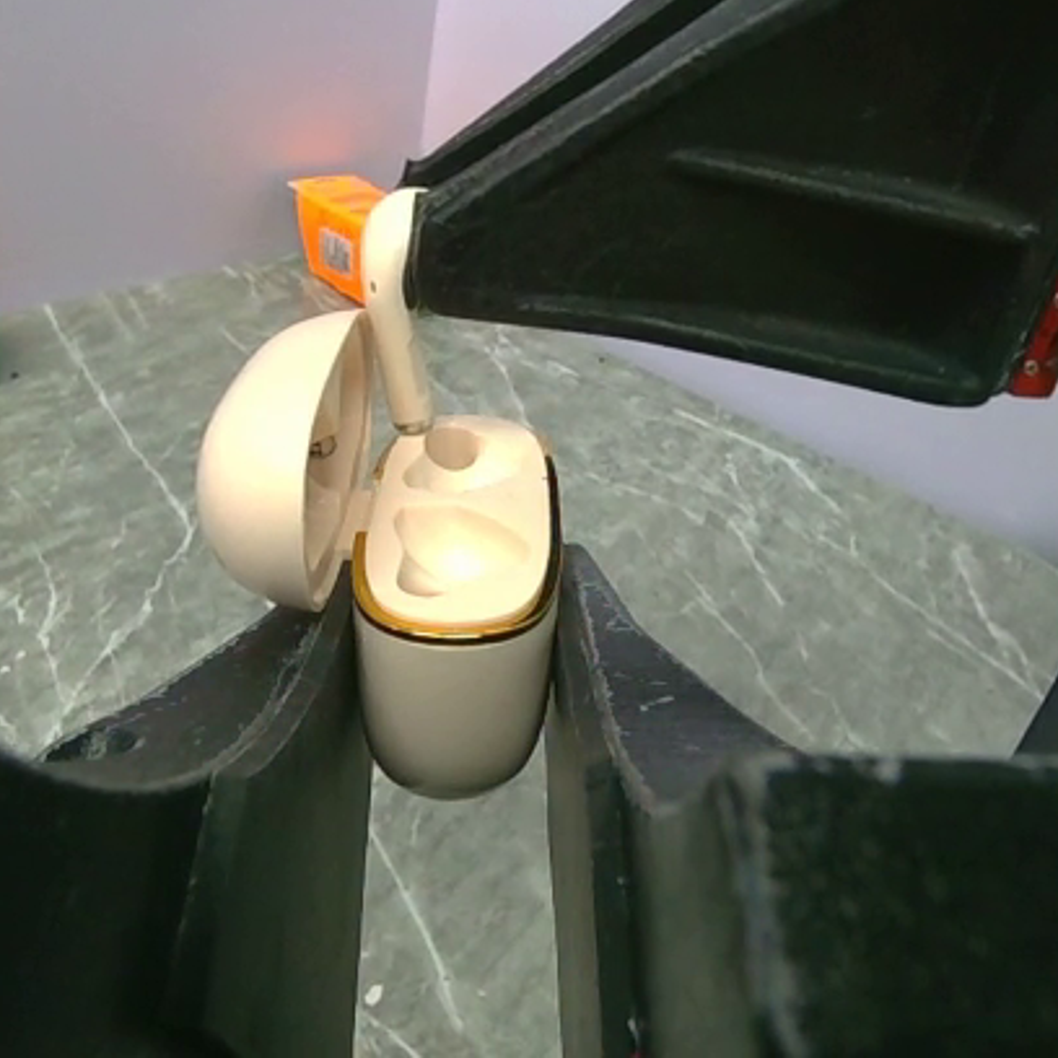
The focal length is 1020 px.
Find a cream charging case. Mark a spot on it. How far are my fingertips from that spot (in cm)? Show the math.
Where the fingertips would meet: pixel (472, 563), depth ≈ 14.9 cm
Cream charging case: pixel (449, 538), depth ≈ 11.9 cm
Forward = object depth - fingertip depth = 11.9 - 14.9 = -3.0 cm
Right of the fingertips ≈ -0.1 cm
Down from the fingertips ≈ -0.6 cm
Straight-line distance = √(forward² + right² + down²) = √((-3.0)² + (-0.1)² + (-0.6)²) = 3.1 cm
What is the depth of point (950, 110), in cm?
12.8
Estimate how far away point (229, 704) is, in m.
0.086
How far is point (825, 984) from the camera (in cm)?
3.0
